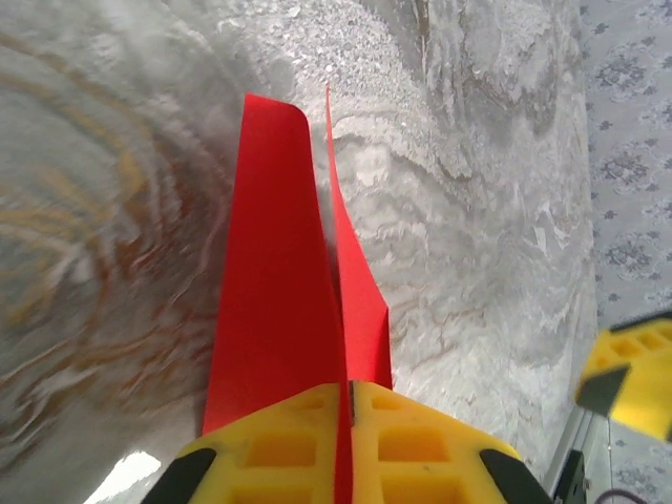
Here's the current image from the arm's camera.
Q: closer to camera: the paper near [278, 284] or the spot at pixel [617, 297]? Answer in JSON.
A: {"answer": "paper near [278, 284]"}
Q: Not the pixel distance, the real one: how far is the paper near [278, 284] from the spot at pixel [617, 297]? (in mm) Answer in JSON.
A: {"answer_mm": 588}
Q: How far off is the spot at pixel [458, 120] from whoever took this picture? (in mm) Answer in JSON.
A: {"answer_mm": 219}
